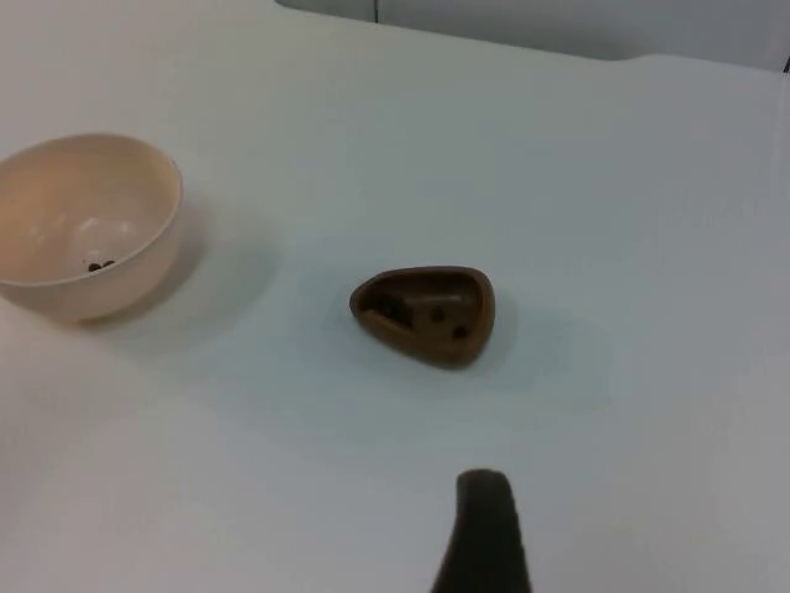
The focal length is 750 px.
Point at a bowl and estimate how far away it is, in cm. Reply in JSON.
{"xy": [85, 224], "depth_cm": 55.7}
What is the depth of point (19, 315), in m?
0.52
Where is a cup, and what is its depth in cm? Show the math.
Pixel: (424, 313)
Edges: (354, 316), (494, 316)
Apparent size = 494 - 354 = 140 px
Actual size ~ 8.8 cm
Depth = focal length * actual size / apparent size = 750 * 8.8 / 140 = 47.1 cm
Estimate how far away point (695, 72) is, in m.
0.69
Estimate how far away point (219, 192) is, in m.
0.59
